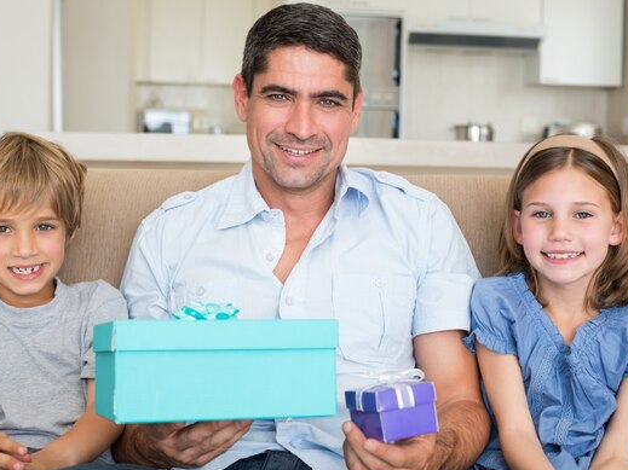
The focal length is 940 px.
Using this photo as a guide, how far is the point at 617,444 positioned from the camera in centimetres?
150

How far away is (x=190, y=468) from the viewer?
1.44 m

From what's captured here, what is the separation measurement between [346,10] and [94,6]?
5.22 ft

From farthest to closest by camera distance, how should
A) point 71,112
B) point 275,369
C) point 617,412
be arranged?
1. point 71,112
2. point 617,412
3. point 275,369

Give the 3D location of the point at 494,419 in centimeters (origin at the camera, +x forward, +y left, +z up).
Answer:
(161, -31, -32)

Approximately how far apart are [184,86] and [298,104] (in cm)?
535

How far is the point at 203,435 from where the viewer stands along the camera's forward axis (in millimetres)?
1261

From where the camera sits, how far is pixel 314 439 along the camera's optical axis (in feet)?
4.91

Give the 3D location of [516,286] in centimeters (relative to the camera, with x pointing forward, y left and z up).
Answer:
(165, -35, -9)

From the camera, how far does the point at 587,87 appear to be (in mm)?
6362

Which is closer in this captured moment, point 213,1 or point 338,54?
point 338,54

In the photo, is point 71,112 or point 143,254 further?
point 71,112

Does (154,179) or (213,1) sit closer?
(154,179)

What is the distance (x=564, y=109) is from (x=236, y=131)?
2326mm

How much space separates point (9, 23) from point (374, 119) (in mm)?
2440

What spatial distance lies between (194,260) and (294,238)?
188mm

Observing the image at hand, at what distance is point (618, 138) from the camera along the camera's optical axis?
6209 millimetres

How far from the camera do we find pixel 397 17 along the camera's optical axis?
589 cm

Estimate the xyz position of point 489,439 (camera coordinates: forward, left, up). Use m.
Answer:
(1.59, -0.30, -0.35)

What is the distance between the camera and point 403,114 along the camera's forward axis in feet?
19.7

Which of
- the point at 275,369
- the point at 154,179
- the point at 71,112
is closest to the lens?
the point at 275,369

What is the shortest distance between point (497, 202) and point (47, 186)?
86cm

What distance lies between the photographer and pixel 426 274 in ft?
5.49
